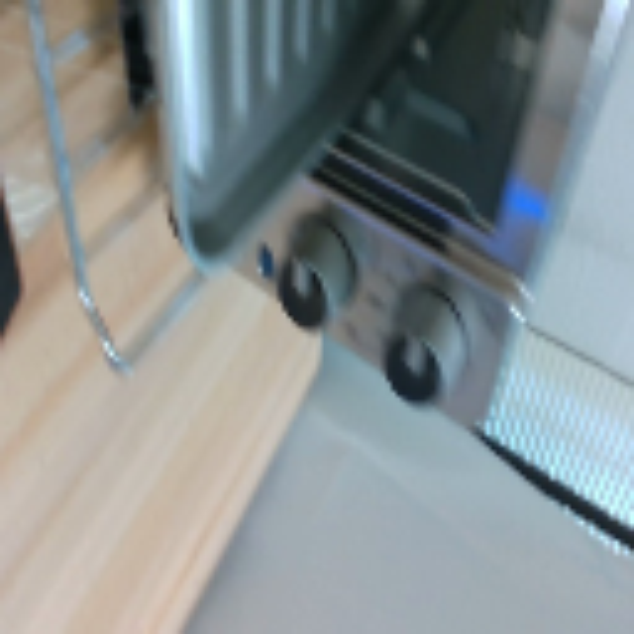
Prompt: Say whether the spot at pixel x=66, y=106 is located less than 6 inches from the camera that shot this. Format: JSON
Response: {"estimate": false}

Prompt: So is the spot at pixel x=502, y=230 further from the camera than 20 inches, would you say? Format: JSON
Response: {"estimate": false}

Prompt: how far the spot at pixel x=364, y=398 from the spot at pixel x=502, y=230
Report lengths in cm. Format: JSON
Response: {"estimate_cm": 47.8}

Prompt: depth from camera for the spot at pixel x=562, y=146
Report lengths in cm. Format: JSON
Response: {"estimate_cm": 22.5}

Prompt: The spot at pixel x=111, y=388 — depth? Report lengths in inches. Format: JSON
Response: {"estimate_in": 15.6}

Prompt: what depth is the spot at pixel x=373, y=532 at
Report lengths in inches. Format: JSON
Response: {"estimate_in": 25.2}

